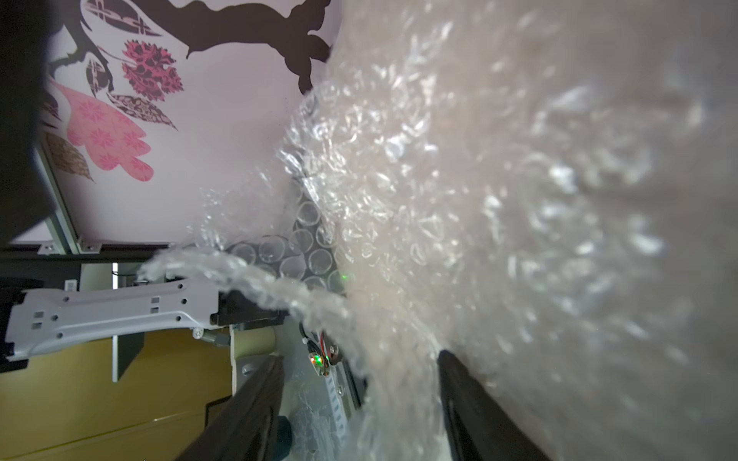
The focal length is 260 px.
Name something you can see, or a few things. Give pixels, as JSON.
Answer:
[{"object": "bubble wrap", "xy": [479, 199]}]

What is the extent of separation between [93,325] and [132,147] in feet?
1.11

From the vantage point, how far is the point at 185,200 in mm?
586

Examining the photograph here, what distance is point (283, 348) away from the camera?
2.001ft

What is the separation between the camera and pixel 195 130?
503 mm

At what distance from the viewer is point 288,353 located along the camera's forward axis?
1.896ft

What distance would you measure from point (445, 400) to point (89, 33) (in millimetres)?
597

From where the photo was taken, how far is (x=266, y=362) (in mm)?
92

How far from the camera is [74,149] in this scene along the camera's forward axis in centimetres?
45.9

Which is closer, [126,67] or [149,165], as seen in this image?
[126,67]

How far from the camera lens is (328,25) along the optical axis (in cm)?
46.2

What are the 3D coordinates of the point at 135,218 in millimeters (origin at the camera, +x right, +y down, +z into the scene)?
(-501, -9, 576)

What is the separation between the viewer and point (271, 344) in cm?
67.6

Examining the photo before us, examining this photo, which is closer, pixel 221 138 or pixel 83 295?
pixel 83 295

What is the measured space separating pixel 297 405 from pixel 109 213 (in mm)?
544

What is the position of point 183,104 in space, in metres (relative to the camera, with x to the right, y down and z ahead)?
(-0.320, -0.199, 0.468)

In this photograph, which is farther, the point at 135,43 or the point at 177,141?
the point at 177,141

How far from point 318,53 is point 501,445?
562mm
